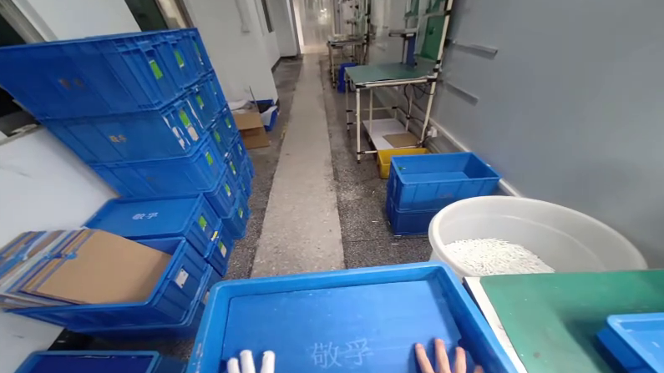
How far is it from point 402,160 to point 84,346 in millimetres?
2227

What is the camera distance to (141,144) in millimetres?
1284

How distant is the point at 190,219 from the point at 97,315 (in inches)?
25.10

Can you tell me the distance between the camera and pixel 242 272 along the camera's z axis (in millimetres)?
1558

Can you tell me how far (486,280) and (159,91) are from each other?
4.867 ft

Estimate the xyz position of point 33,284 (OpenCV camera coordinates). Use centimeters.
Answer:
(-101.6, 44.0, 83.0)

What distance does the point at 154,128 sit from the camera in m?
1.24

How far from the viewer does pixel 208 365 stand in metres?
0.41

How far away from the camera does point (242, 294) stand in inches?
22.04

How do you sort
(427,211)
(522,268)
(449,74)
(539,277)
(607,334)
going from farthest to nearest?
(449,74)
(427,211)
(522,268)
(539,277)
(607,334)

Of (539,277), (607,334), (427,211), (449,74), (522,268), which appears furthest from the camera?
(449,74)

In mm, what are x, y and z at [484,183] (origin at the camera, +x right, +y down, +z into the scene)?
(833, -16, 1510)

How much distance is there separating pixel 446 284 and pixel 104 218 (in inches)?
63.82

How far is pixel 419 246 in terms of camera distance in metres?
1.68

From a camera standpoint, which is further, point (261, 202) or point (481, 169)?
point (261, 202)

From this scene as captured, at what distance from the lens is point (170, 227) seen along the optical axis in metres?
1.26

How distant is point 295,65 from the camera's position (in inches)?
331.09

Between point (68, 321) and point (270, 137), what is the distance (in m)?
2.85

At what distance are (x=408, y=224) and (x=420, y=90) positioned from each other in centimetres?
159.7

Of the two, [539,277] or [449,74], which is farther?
[449,74]

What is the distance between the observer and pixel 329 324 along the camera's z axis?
51.1cm

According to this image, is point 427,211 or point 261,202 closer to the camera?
point 427,211

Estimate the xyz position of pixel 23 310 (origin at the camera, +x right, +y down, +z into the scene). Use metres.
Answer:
(-1.176, 0.620, 0.904)
